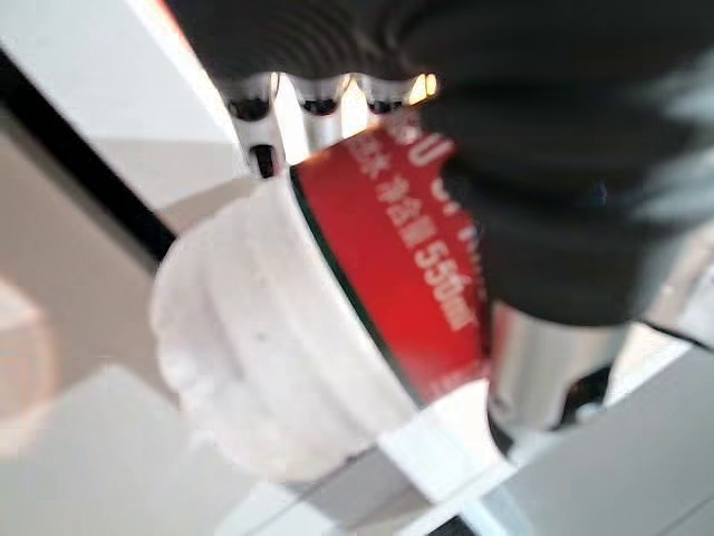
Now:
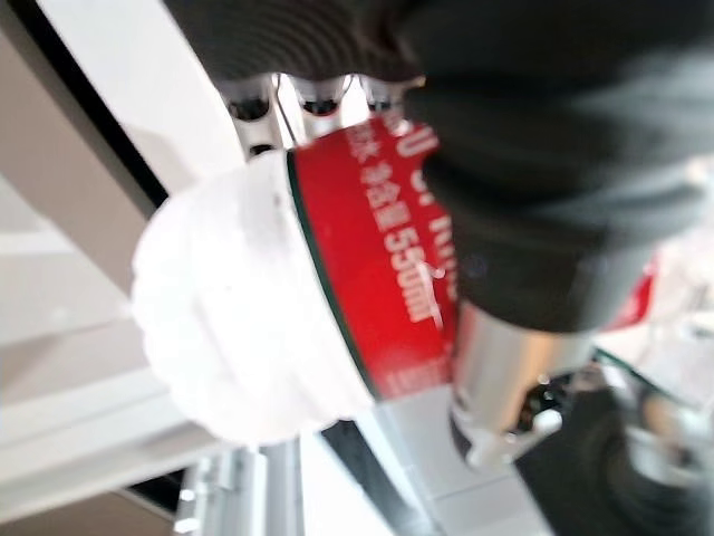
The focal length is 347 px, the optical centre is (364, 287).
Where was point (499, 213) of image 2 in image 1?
on the gripper
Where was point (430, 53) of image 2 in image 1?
on the gripper
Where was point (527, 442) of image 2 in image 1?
on the gripper
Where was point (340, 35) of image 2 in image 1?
on the gripper
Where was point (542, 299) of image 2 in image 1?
on the gripper
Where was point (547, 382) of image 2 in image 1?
on the gripper
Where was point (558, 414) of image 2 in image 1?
on the gripper
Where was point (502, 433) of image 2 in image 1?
on the gripper
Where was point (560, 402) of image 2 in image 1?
on the gripper
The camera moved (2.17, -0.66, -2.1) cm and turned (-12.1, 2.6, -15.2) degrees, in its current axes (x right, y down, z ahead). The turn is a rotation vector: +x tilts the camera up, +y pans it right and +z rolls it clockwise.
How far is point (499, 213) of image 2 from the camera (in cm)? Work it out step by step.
In image 1: it moves with the camera, so can't triangulate
Depth: about 5.5 cm
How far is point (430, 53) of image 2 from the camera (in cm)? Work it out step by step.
In image 1: it moves with the camera, so can't triangulate
Depth: about 5.0 cm
